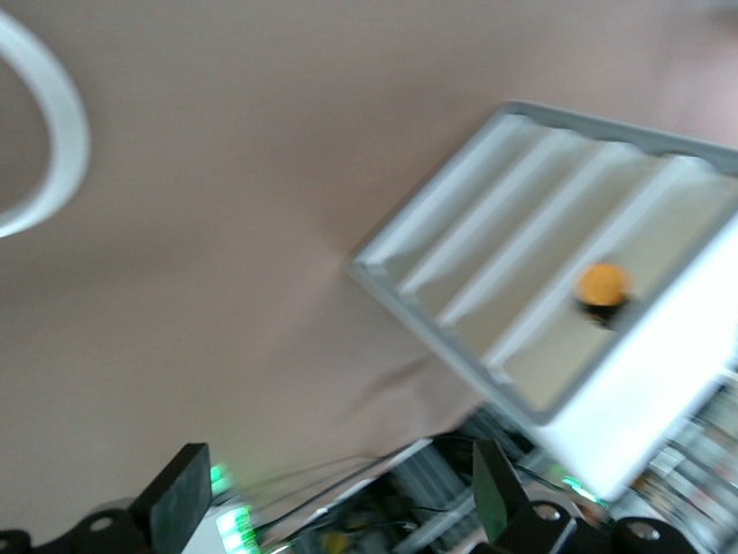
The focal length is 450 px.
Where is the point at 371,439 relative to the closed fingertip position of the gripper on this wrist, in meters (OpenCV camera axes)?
(0.009, 0.206, 0.597)

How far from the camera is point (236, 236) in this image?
440 mm

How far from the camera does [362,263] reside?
1.684 ft

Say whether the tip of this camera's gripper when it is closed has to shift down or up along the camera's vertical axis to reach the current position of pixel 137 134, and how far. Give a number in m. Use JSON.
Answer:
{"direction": "up", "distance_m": 0.179}

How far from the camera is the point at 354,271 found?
1.679 feet

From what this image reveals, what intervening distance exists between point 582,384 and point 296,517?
0.60 m

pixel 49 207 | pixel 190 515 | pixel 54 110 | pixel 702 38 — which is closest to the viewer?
pixel 190 515

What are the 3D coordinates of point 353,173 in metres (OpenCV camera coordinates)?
(-0.021, -0.116, 0.478)

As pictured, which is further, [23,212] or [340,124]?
[340,124]

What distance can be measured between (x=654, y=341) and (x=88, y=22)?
472 millimetres

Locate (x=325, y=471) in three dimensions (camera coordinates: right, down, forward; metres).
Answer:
(-0.077, 0.311, 0.732)

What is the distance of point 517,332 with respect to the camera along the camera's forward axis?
380 millimetres

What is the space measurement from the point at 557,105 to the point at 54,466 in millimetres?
731

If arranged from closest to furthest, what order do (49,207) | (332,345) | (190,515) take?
(190,515) < (49,207) < (332,345)

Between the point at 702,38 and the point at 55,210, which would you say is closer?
the point at 55,210

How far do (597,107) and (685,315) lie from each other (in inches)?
16.50

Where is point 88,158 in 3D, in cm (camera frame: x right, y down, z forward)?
(-21.8, -9.5, 34.0)

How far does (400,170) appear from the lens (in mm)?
509

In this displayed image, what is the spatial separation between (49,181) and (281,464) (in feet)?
1.61

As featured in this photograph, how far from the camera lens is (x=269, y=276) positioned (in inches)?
19.04

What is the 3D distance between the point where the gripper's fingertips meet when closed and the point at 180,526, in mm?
59

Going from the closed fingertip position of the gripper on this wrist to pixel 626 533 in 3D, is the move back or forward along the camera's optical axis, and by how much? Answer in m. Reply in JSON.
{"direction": "back", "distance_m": 0.069}

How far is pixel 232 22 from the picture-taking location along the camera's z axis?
34.7 centimetres

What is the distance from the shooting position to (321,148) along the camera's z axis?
44.3cm

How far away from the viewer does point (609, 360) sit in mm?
331

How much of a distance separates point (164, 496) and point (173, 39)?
0.34 meters

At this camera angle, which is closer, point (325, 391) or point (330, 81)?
point (330, 81)
